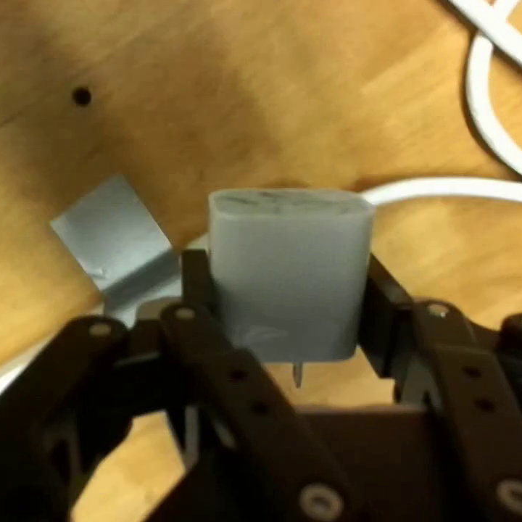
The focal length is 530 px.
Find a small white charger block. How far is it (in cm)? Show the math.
Location: (290, 234)
Endpoints: (213, 276), (365, 276)
Span in pixels = 365 - 213 = 152 px
Physical span ≈ 4.1 cm
Distance from the camera = focal length × physical span / span in pixels = 530 × 4.1 / 152 = 14.3 cm
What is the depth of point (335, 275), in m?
0.143
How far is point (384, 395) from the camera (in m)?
0.326
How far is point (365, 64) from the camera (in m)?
0.264
